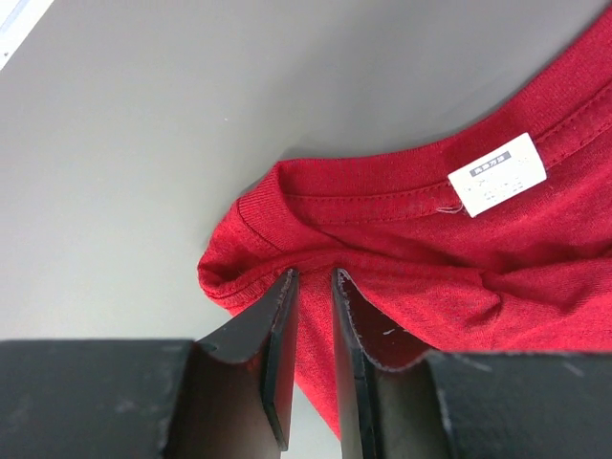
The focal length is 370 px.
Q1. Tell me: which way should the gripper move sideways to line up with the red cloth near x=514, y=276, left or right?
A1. right

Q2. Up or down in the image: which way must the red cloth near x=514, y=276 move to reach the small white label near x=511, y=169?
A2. up

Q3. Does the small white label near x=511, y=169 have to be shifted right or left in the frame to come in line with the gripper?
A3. left

